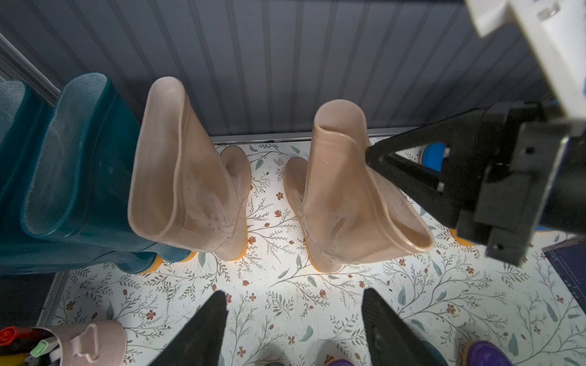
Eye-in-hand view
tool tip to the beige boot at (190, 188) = 6.0 in.
